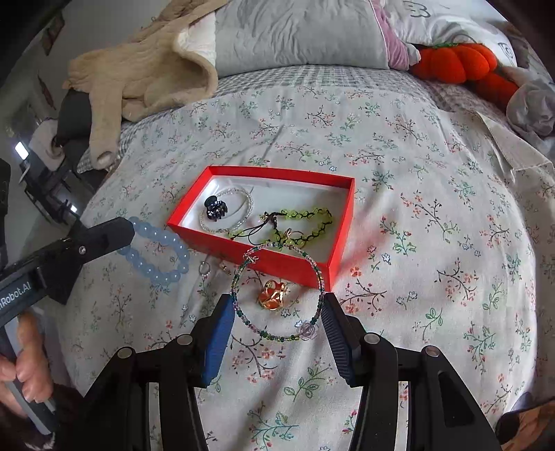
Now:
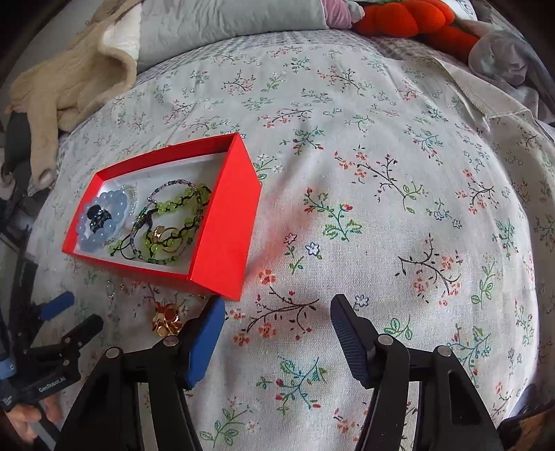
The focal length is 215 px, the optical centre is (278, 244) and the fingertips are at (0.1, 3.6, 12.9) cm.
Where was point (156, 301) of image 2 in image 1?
[261, 282]
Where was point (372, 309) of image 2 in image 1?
[419, 301]
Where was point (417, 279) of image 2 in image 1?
[448, 286]
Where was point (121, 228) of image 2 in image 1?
[239, 220]
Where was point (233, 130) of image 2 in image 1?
[325, 161]
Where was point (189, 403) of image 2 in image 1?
[280, 363]
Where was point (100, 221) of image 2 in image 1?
[217, 210]
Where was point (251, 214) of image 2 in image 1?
[347, 230]
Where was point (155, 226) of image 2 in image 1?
[286, 228]
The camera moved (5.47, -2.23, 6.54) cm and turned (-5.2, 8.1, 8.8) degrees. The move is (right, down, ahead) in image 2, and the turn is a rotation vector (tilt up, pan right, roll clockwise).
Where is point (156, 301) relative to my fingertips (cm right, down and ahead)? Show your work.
Same point in image 1: (261, 282)
Lens distortion: too large to triangulate
Depth ≈ 14.6 cm
Right of the camera ≈ -9.7 cm
Down from the camera ≈ 4.6 cm
From the fingertips = (right, down, depth) - fingertips = (-9.7, 4.6, 14.6) - (0.1, 3.6, 12.9) = (-9.8, 1.0, 1.7) cm
Would closing now pinch that exact spot? no
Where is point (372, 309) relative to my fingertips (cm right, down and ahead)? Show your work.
Same point in image 1: (419, 301)
Lens distortion: large, but it has little effect on this depth
Corrected for the turn = (419, 301) rotated by (5.2, -8.1, -8.8) degrees = (382, 259)
Shift in y = 259 - 309 = -50 px
Pixels from centre = 259 - 244 = 15 px
Depth = (focal length * move down - pixels from centre * move ahead) / shift = (215 * (-2.23) - 15 * 6.54) / (-50) = (-479.45 - 98.1) / (-50) = -577.55 / (-50) = 11.6 cm
Right of the camera ≈ 5.6 cm
Down from the camera ≈ 3.9 cm
From the fingertips = (right, down, depth) - fingertips = (5.6, 3.9, 11.6) - (0.1, 3.6, 12.9) = (5.5, 0.3, -1.3) cm
Would closing now pinch that exact spot? no
